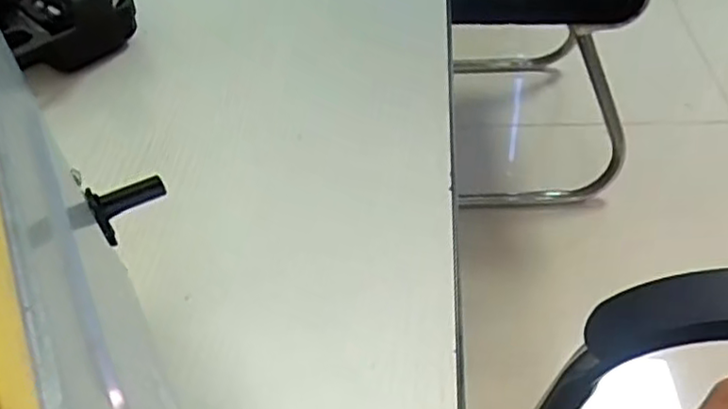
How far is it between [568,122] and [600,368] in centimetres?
118.6

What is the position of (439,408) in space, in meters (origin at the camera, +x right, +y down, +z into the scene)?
(0.028, 0.076, 0.245)

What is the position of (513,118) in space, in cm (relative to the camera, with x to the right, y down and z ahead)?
(35.5, -20.5, 156.6)

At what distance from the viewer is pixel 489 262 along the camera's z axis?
144.7cm

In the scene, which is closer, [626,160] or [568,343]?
[626,160]

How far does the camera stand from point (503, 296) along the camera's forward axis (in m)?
1.491

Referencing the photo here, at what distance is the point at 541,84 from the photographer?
70.37 inches

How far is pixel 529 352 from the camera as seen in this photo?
152.7 centimetres

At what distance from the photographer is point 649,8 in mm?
1131

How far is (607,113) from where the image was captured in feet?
4.341

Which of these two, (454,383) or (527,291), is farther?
(527,291)

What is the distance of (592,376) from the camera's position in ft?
1.494

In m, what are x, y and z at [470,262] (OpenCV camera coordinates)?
(0.233, 0.127, 1.448)

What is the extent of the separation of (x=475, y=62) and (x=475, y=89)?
0.150 metres

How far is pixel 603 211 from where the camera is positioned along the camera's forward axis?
1.387m

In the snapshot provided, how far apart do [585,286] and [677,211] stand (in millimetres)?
267

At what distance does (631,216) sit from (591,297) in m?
0.216

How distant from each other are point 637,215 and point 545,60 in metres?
0.518

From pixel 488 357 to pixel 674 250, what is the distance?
0.524m

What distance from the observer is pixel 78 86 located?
44.1 centimetres

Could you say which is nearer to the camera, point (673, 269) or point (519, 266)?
point (519, 266)

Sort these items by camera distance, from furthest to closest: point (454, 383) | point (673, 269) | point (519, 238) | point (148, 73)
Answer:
1. point (673, 269)
2. point (519, 238)
3. point (148, 73)
4. point (454, 383)

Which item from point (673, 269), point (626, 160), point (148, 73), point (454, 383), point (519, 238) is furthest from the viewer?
point (673, 269)
